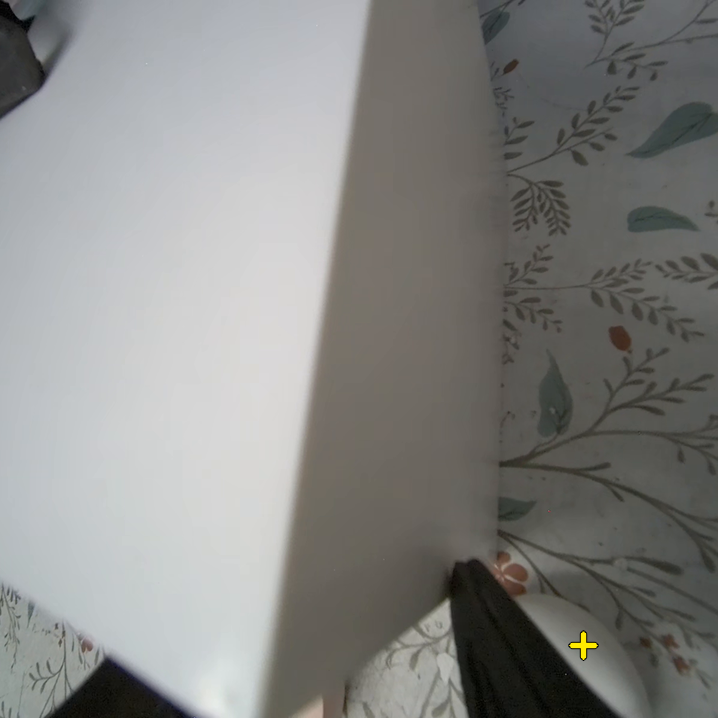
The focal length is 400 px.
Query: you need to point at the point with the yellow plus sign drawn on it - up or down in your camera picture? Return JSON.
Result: {"estimate": "down"}
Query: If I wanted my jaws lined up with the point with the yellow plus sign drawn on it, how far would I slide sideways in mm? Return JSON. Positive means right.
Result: {"right_mm": 76}
